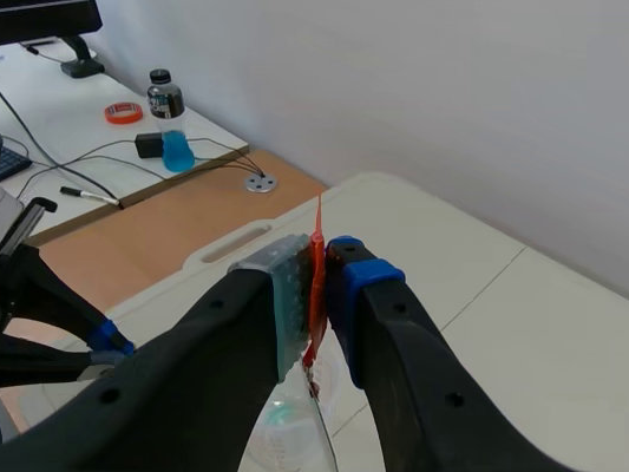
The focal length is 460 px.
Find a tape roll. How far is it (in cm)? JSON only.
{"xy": [123, 112], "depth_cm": 124.9}
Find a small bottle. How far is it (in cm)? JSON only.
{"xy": [162, 93], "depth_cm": 95.5}
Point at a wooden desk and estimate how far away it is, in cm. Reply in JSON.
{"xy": [159, 203], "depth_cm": 99.8}
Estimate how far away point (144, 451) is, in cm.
6.2
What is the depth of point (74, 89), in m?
1.362
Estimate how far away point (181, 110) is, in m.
1.002
